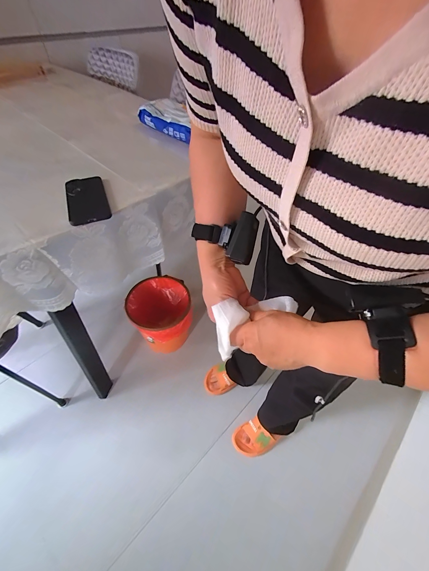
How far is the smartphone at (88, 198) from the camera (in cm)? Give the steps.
Edge pixels: (81, 178), (91, 223)
Real size across the line of sight ≈ 9.5 cm
Size in pixels = √((91 - 81)² + (223 - 178)²) = 46 px
Focal length ≈ 250 px
Depth = focal length × real size / size in pixels = 250 × 9.5 / 46 = 51.6 cm
